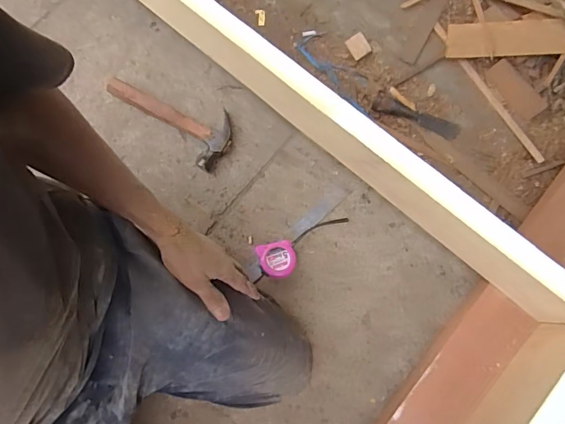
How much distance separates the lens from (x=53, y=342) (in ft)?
1.136

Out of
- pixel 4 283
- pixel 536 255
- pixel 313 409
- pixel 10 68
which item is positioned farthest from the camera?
pixel 313 409

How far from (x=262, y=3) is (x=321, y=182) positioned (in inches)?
17.83

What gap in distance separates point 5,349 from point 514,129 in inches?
36.38

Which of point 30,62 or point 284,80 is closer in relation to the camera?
point 30,62

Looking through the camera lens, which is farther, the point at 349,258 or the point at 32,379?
the point at 349,258

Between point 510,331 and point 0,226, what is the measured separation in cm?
73.8

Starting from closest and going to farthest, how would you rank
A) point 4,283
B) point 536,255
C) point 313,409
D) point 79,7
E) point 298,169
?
point 4,283 < point 536,255 < point 313,409 < point 298,169 < point 79,7

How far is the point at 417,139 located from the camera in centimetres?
89.4

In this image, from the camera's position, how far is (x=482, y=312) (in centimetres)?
71.9

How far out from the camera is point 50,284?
333mm

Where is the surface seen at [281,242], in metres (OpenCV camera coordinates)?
(-0.002, 0.056, 0.782)

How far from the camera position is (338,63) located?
94.0 centimetres

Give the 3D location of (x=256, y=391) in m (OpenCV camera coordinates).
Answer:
(-0.038, 0.258, 0.623)

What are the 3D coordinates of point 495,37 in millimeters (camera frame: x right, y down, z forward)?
(444, -363, 879)

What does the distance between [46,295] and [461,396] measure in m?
0.613

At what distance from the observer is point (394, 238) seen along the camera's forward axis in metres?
0.810

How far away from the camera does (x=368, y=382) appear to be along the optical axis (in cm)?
74.7

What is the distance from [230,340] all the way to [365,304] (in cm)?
30.8

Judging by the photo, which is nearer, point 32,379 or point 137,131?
point 32,379

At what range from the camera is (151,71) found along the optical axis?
92.4cm

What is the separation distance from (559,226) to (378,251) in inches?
12.73

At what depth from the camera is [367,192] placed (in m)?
0.841
